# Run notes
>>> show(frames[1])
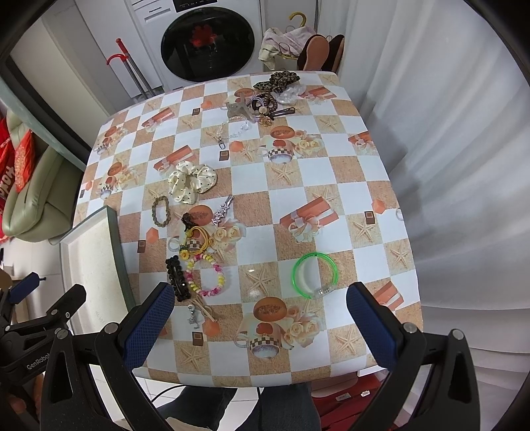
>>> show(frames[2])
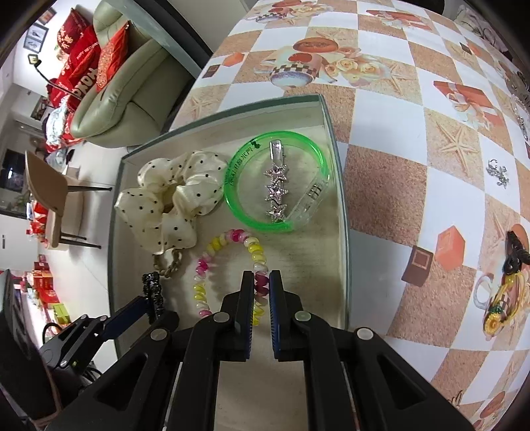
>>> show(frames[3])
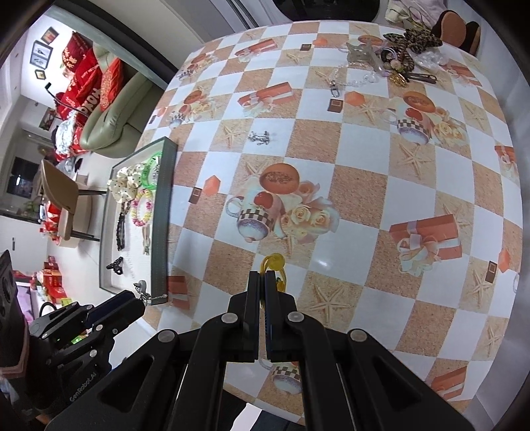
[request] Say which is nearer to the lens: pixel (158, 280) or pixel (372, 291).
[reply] Pixel (372, 291)
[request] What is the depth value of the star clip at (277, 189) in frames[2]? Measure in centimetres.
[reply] ~14.1 centimetres
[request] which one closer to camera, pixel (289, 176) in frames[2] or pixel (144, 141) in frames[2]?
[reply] Pixel (289, 176) in frames[2]
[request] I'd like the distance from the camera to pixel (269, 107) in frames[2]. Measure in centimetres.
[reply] ~13.1 centimetres
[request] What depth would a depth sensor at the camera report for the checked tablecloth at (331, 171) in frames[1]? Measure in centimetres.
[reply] ~37.6 centimetres
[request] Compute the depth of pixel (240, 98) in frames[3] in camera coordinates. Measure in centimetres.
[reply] ~30.8 centimetres
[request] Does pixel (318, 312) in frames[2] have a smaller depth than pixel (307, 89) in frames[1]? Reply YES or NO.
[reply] YES
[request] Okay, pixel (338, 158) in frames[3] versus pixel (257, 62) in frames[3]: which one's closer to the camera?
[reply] Pixel (338, 158) in frames[3]
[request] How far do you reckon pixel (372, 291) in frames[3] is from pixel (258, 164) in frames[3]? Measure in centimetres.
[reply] ~21.3 centimetres
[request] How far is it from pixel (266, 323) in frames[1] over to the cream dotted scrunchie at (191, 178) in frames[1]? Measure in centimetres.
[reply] ~28.5 centimetres
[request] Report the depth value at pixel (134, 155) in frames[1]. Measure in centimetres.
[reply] ~42.6 centimetres
